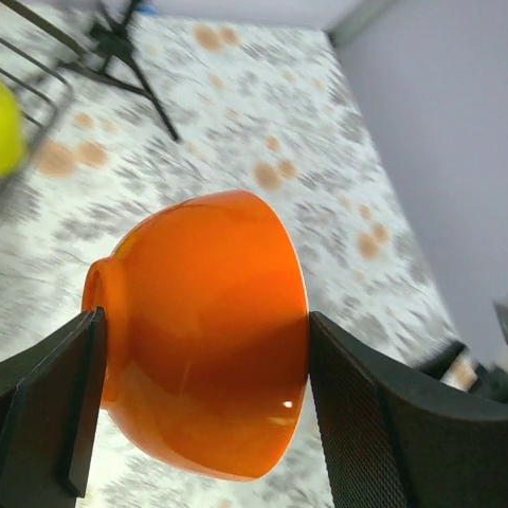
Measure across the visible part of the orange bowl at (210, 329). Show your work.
Actual span ≈ 8.9 cm
Edge pixels: (176, 205), (228, 479)
Apparent span = sqrt((228 - 176)^2 + (479 - 205)^2) = 279 px
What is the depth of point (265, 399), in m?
0.130
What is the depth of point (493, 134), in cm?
64.2
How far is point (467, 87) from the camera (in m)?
0.654
